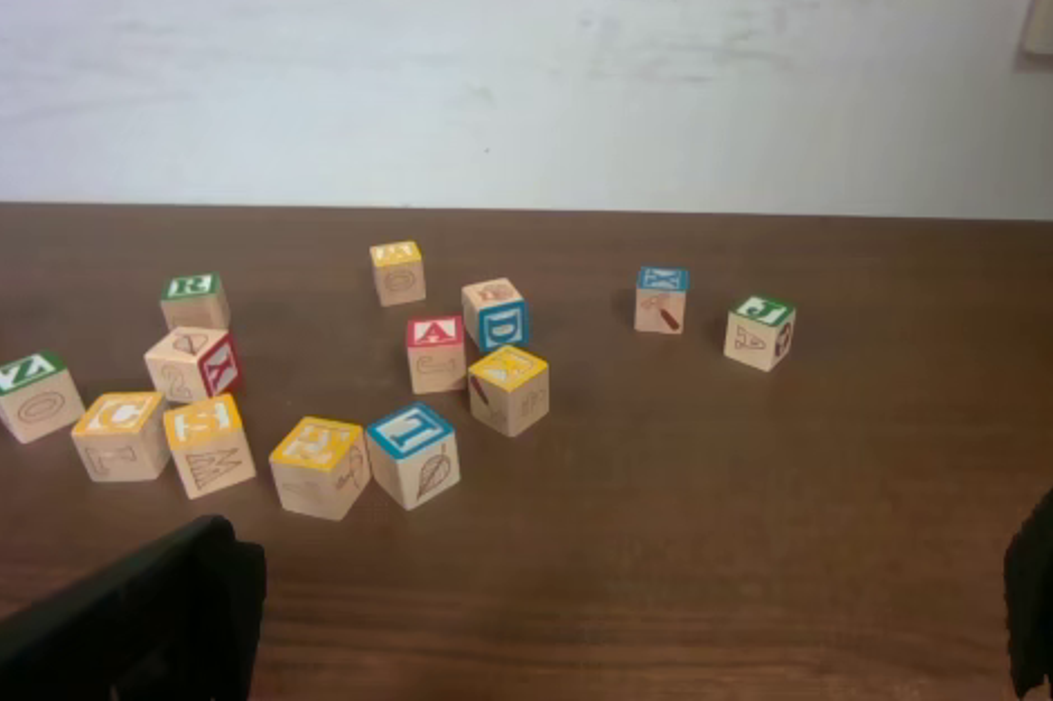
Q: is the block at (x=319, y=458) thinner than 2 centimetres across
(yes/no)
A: no
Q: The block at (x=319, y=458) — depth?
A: The block at (x=319, y=458) is at a depth of 31.4 centimetres.
